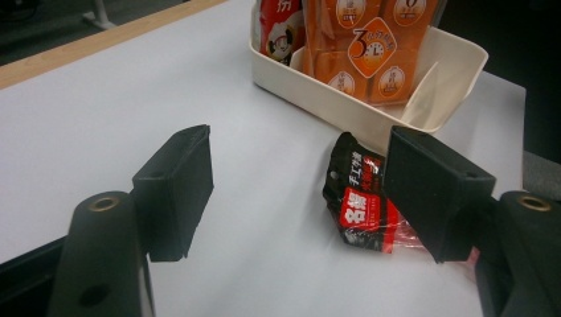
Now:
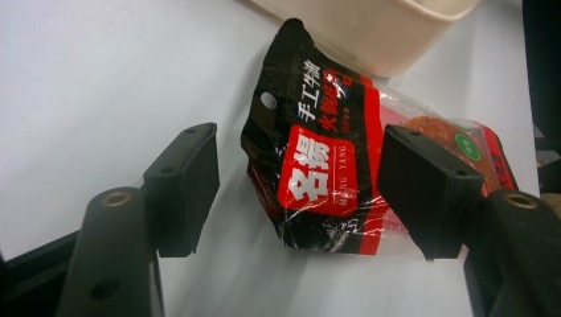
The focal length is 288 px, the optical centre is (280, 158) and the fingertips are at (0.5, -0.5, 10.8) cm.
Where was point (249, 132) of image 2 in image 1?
[326, 190]
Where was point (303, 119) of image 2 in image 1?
[352, 184]
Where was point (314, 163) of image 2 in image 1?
[357, 206]
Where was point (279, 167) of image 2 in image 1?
[340, 207]
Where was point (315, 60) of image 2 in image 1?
[359, 151]
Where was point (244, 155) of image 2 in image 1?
[325, 201]
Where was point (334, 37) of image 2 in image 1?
[369, 138]
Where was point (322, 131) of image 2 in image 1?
[362, 190]
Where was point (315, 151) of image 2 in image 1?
[358, 200]
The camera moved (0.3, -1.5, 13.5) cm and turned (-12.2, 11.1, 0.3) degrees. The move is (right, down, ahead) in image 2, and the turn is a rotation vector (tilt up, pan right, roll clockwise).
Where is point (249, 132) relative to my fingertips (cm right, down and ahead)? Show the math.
Match in image 1: (326, 190)
Lens distortion: small
Without the rotation = (326, 190) rotated by (12.2, -11.1, -0.3) degrees = (270, 128)
Disparity in x = 270 − 249 = 21 px
Pixels from centre = 270 − 280 = -10 px
Depth = (focal length × move right − pixels from centre × move ahead) ÷ disparity = (288 × 0.3 − (-10) × 13.5) ÷ 21 = (86.4 − (-135)) ÷ 21 = 221.4 ÷ 21 = 10.5 cm
Right of the camera = (x − centre x) × depth ÷ focal length = (249 − 280) × 10.5 ÷ 288 = -1.1 cm
Down from the camera = (y − centre y) × depth ÷ focal length = (132 − 158) × 10.5 ÷ 288 = -0.9 cm
From the fingertips = (right, down, depth) − fingertips = (-1.1, -0.9, 10.5) − (0.5, -0.5, 10.8) = (-1.6, -0.4, -0.3) cm
Between the fingers? yes
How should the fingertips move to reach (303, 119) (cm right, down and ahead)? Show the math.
Match in image 1: (352, 184)
Lens distortion: small
Without the rotation = (352, 184) rotated by (12.2, -11.1, -0.3) degrees = (295, 122)
Disparity in x = 295 − 303 = -8 px, too small to triangulate
Depth ≈ 13.5 cm
Right of the camera = (x − centre x) × depth ÷ focal length = (303 − 280) × 13.5 ÷ 288 = 1.1 cm
Down from the camera = (y − centre y) × depth ÷ focal length = (119 − 158) × 13.5 ÷ 288 = -1.8 cm
From the fingertips = (right, down, depth) − fingertips = (1.1, -1.8, 13.5) − (0.5, -0.5, 10.8) = (0.6, -1.3, 2.7) cm
Between the fingers? no
